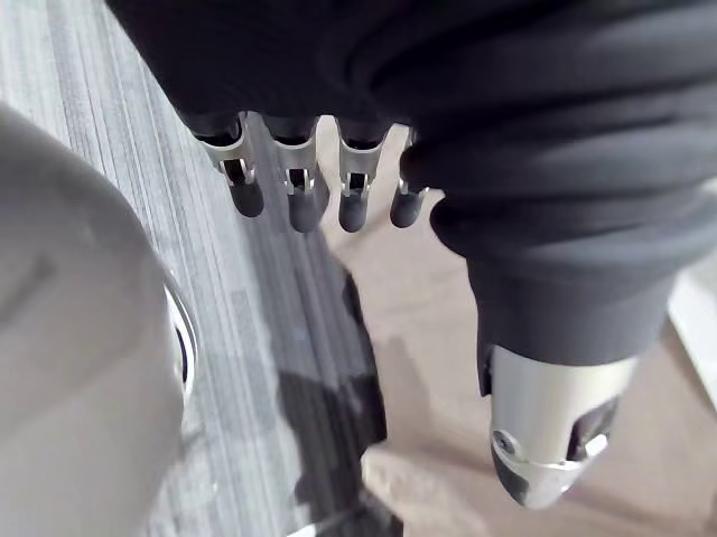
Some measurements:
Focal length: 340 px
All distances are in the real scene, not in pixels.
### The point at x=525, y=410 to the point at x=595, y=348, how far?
I get 24 mm.

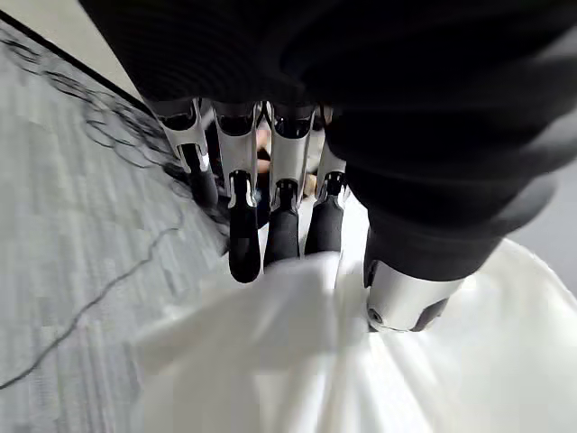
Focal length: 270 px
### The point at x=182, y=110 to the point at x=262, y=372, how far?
I get 125 mm.

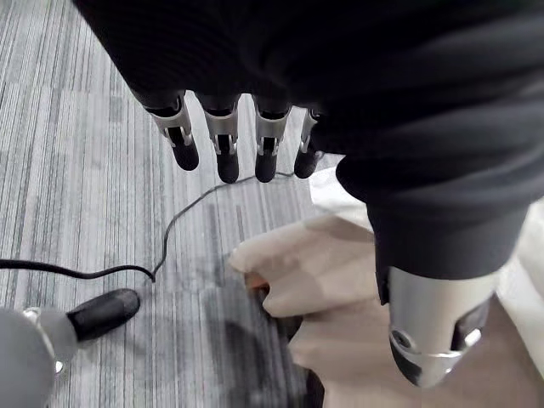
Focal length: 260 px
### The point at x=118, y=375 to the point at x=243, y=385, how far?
I get 241 mm.

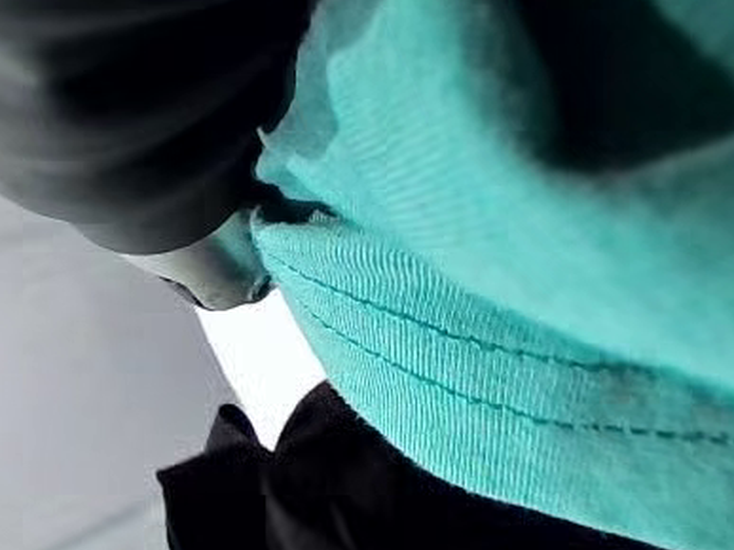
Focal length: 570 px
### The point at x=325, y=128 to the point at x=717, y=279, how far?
I get 44 mm.

